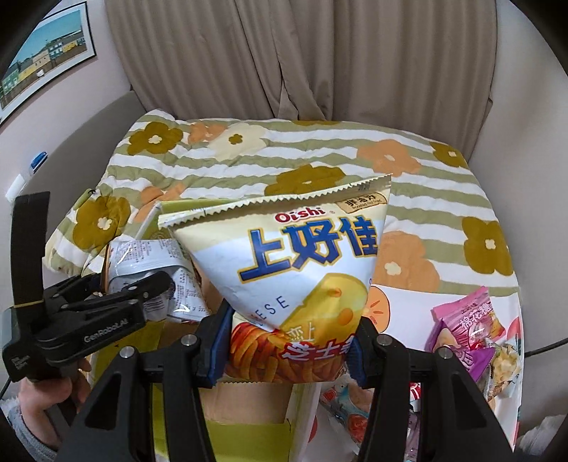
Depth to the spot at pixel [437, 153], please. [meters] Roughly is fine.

Somewhere near 0.80 m.

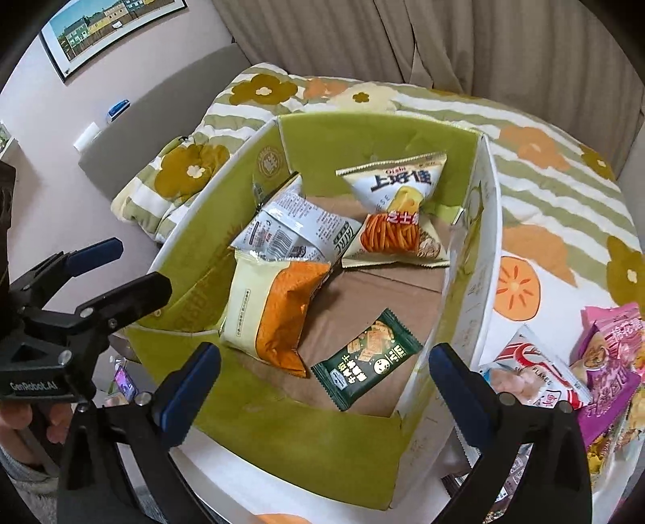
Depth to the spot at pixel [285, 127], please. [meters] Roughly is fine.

Somewhere near 0.27 m.

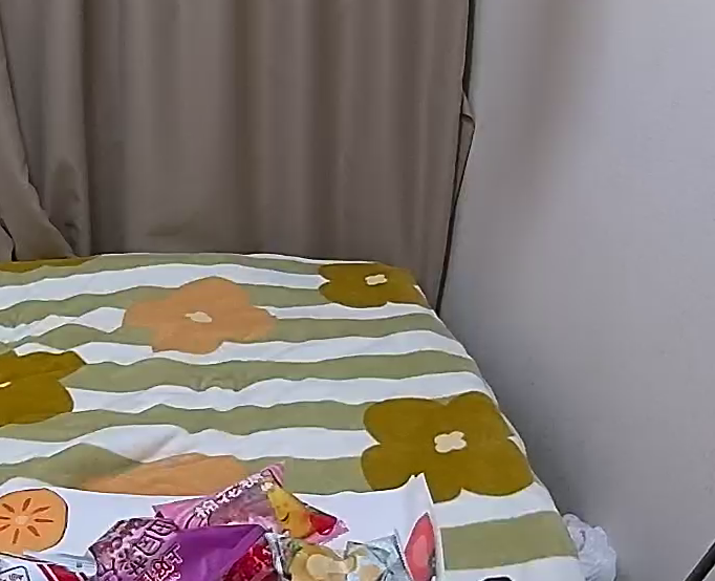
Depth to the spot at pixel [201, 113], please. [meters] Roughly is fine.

Somewhere near 1.41 m.

